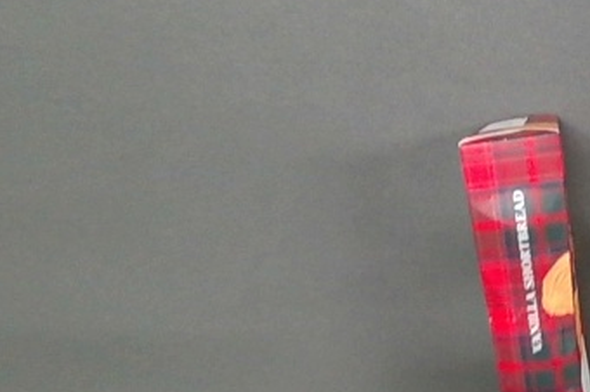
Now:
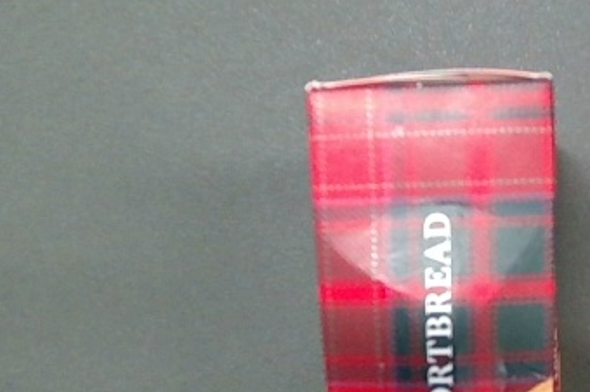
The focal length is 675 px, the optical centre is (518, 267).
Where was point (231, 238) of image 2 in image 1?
[379, 191]
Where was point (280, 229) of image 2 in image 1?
[406, 183]
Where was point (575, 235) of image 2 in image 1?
[575, 171]
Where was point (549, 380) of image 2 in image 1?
[568, 252]
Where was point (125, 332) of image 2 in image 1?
[325, 249]
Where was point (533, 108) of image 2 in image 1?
[553, 144]
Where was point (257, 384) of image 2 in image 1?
[403, 271]
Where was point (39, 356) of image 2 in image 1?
[279, 267]
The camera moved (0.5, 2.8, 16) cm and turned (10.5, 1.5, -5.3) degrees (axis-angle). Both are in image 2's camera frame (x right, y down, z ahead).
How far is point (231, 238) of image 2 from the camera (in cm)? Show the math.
In image 1: (379, 191)
Lens distortion: small
With the camera's turn undone = (379, 191) rotated by (-10.5, -1.5, 5.3) degrees = (363, 302)
Shift in x = 363 - 231 = 132 px
Pixels from centre = 363 - 518 = -155 px
Depth = (focal length × move right - pixels from centre × move ahead) / shift = (675 × 0.5 - (-155) × 16) / 132 = (337.5 - (-2480)) / 132 = 2817.5 / 132 = 21.3 cm
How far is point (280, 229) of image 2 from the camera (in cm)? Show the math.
In image 1: (406, 183)
Lens distortion: small
With the camera's turn undone = (406, 183) rotated by (-10.5, -1.5, 5.3) degrees = (391, 296)
Shift in x = 391 - 280 = 111 px
Pixels from centre = 391 - 518 = -127 px
Depth = (focal length × move right - pixels from centre × move ahead) / shift = (675 × 0.5 - (-127) × 16) / 111 = (337.5 - (-2032)) / 111 = 2369.5 / 111 = 21.3 cm
